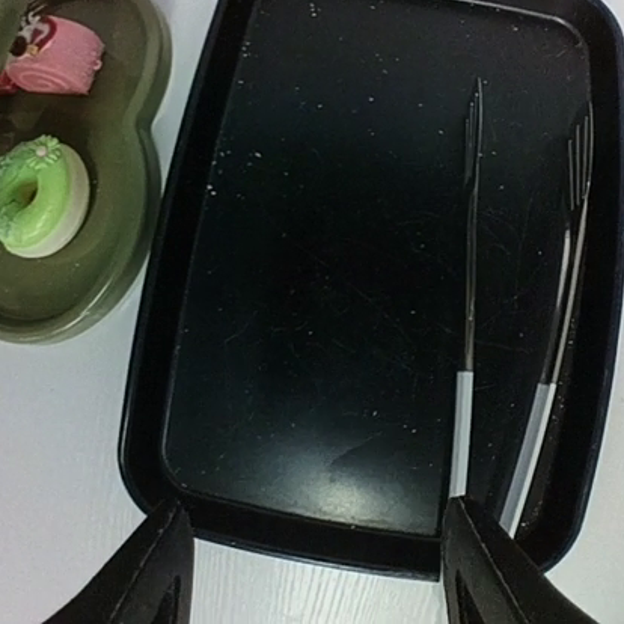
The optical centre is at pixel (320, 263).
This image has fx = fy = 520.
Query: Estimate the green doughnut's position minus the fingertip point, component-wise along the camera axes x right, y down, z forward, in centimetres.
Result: -16.4, -9.4, 17.3
